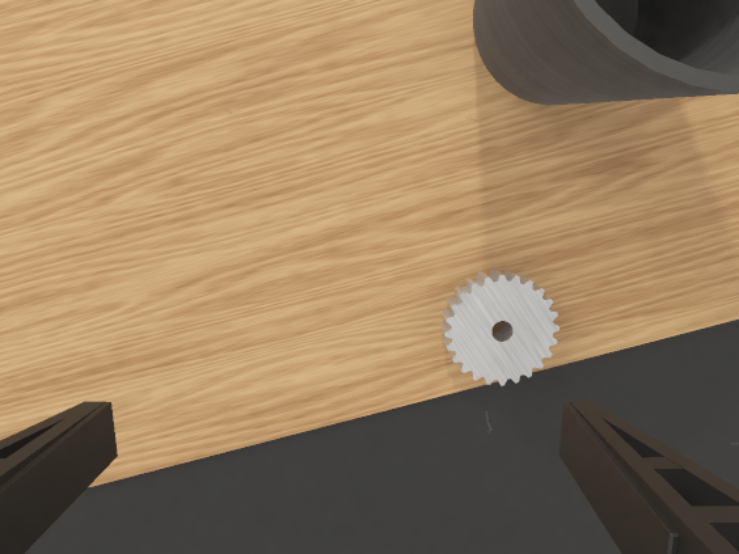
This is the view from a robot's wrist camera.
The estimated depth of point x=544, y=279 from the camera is 20.2cm.
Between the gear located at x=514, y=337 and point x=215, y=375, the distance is 12.5cm.
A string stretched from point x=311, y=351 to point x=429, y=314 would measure 5.2cm.
